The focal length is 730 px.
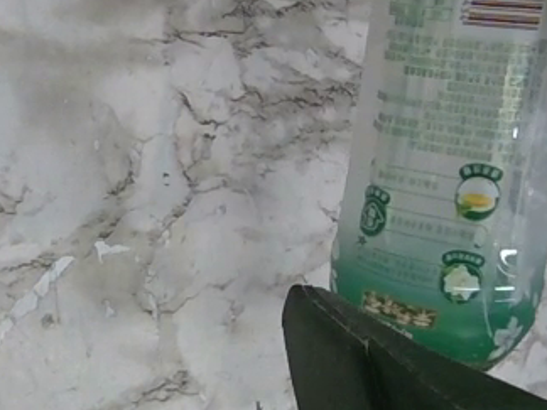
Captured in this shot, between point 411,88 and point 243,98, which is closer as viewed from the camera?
point 411,88

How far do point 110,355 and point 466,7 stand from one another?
197mm

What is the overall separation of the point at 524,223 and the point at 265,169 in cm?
18.0

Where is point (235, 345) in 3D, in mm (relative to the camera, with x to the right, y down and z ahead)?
(-20, 69, 366)

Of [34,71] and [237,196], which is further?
[237,196]

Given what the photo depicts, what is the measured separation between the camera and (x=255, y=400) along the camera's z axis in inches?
14.95

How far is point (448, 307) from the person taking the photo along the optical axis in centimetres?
20.9

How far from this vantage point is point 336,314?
12.8 cm

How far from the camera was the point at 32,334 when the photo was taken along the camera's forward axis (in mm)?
280

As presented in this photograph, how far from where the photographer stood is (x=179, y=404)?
1.117 ft

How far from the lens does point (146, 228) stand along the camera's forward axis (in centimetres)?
31.9

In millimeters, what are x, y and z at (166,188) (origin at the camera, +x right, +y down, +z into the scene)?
(-49, -8, 327)

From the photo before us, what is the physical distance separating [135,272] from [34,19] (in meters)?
0.116

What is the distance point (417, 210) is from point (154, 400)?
0.572 feet

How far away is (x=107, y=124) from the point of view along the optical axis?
11.87 inches

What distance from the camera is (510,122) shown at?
0.204 m

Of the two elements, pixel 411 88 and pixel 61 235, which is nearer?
pixel 411 88

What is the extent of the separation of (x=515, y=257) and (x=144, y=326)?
0.556 ft

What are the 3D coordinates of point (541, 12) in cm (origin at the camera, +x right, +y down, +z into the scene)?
(6.5, -4.8, 20.1)

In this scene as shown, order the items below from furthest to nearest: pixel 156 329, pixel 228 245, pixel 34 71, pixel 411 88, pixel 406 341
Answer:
pixel 228 245 → pixel 156 329 → pixel 34 71 → pixel 411 88 → pixel 406 341

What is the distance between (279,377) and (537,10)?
0.244m

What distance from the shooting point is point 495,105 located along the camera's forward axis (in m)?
0.204

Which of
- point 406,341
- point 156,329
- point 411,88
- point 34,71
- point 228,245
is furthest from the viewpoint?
point 228,245
